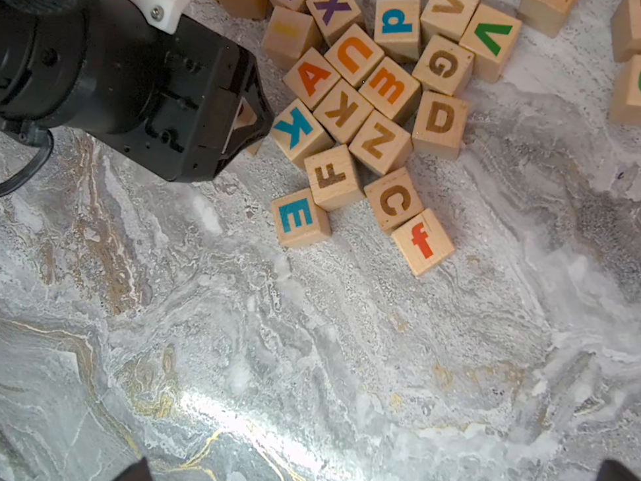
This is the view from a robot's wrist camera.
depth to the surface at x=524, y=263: 27.8cm
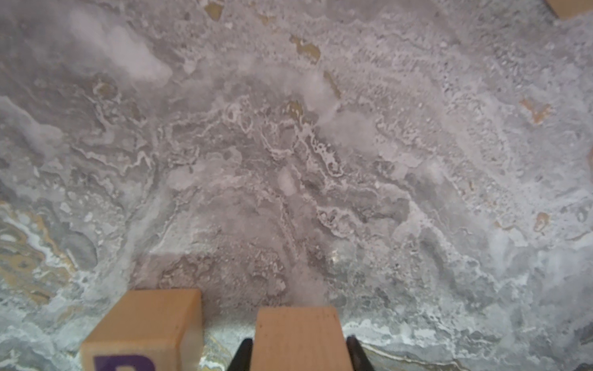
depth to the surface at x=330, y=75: 10.1cm
